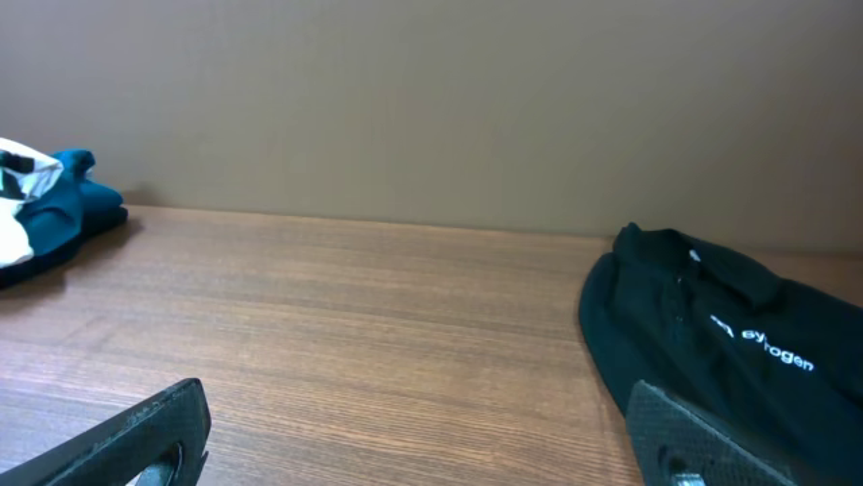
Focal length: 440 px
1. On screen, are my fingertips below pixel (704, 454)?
no
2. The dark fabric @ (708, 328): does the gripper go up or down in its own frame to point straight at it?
down
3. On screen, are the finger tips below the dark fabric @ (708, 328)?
yes
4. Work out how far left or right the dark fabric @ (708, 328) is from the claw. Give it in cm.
right: 25.5cm
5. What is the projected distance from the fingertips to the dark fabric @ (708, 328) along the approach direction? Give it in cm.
about 25.8cm
